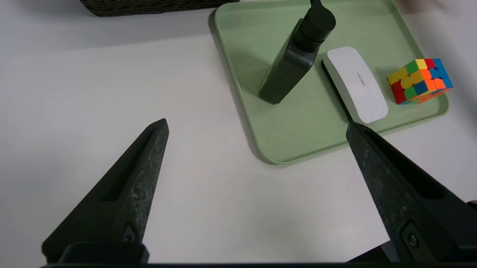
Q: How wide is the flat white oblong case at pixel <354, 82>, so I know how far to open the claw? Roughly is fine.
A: 0.06 m
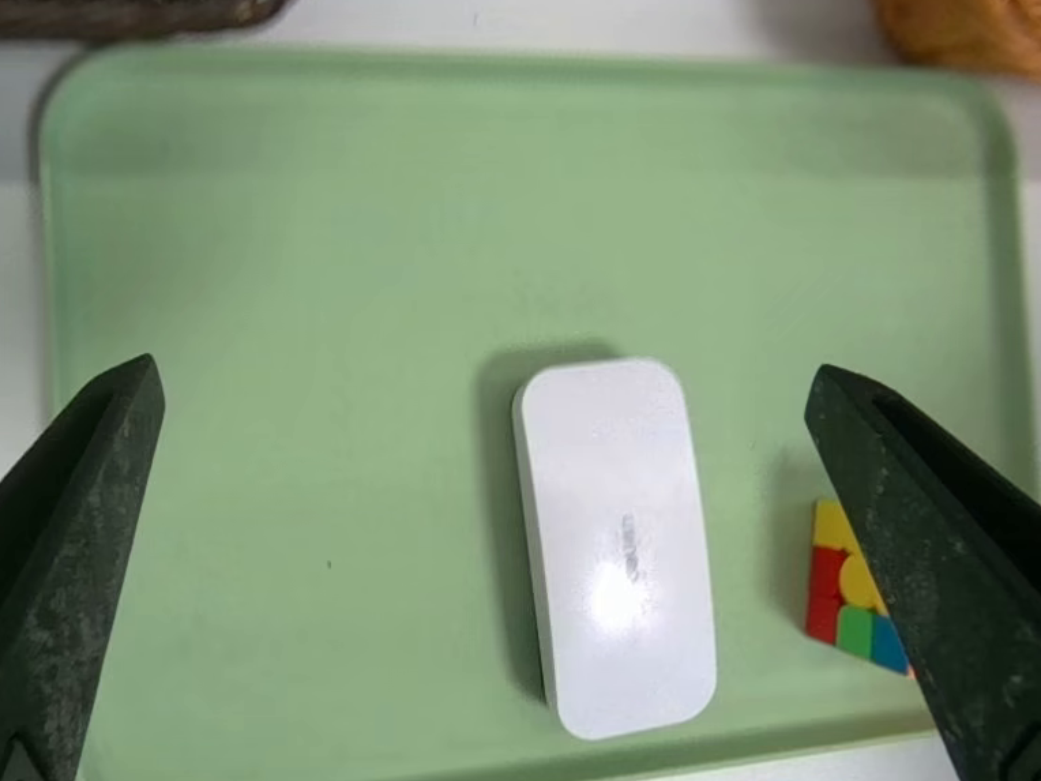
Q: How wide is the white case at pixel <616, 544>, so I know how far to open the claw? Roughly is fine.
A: 0.06 m
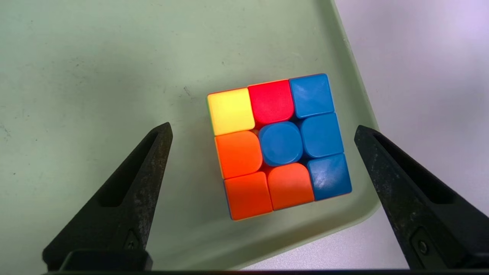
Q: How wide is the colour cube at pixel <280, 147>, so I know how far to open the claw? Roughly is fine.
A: 0.05 m
